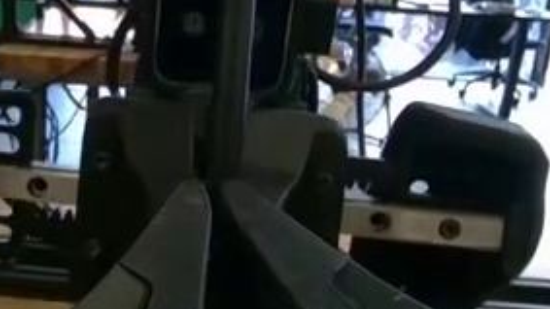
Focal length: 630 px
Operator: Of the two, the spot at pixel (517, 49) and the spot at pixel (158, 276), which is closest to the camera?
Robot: spot at pixel (158, 276)
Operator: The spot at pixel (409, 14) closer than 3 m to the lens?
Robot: no
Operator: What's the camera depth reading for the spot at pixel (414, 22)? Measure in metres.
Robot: 4.29
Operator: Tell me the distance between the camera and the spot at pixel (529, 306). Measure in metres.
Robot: 0.61
